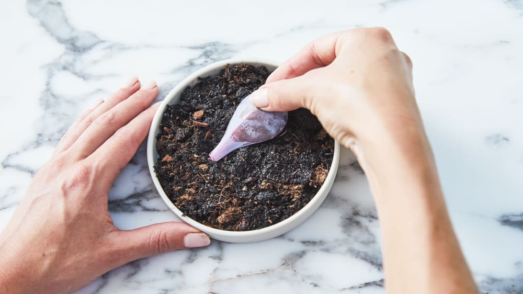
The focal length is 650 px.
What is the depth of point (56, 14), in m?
0.658
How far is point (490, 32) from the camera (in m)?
0.617
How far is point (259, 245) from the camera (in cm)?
56.0
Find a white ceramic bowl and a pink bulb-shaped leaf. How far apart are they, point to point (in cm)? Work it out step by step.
White ceramic bowl: at (220, 233), depth ≈ 51.4 cm
Pink bulb-shaped leaf: at (248, 128), depth ≈ 52.0 cm
Difference in the image plane ≈ 8.6 cm
Depth difference = 52.0 - 51.4 = 0.6 cm
Straight-line distance = √(difference in the image plane² + depth difference²) = √(8.6² + 0.6²) = 8.6 cm
